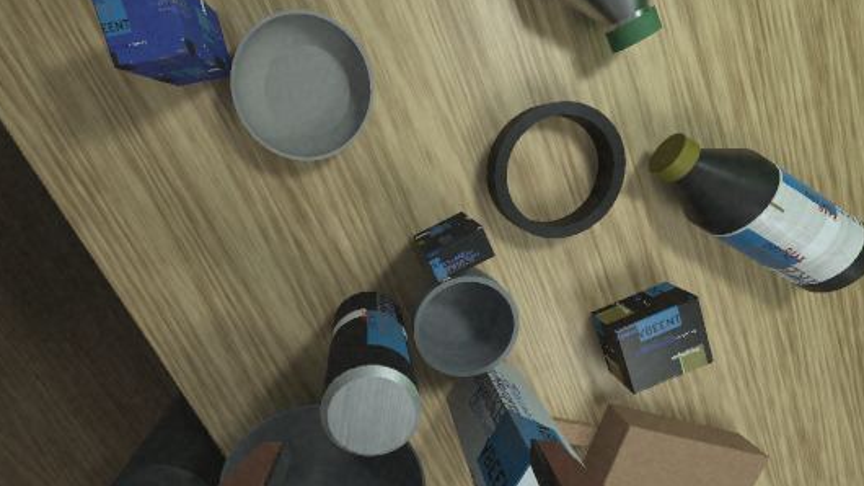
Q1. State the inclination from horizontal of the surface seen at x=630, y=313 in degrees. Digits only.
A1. 89

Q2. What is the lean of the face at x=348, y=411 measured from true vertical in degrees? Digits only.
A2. 90

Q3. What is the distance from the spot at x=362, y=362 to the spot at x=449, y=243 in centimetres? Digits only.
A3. 9.5

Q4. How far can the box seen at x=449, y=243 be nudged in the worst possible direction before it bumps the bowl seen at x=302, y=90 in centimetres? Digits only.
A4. 7.9

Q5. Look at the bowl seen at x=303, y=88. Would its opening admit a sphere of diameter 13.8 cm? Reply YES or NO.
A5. NO

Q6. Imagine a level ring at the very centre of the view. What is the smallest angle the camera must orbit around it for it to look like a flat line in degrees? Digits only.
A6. 76

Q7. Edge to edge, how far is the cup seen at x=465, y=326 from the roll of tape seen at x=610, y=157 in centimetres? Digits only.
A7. 4.0

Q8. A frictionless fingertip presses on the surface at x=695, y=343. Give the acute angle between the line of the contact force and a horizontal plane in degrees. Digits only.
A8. 90

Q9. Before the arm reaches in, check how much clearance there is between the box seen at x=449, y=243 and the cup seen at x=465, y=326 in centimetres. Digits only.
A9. 0.5

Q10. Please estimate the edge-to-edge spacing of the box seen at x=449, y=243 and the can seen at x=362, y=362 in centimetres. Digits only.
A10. 3.9

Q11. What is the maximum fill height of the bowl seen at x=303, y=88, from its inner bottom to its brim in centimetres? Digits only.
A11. 2.3

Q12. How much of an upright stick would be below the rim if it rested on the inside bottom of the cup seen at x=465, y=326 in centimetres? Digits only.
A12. 4.6

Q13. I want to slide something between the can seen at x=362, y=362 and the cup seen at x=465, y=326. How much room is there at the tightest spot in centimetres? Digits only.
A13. 0.5

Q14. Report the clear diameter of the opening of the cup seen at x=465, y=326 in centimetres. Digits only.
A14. 6.5

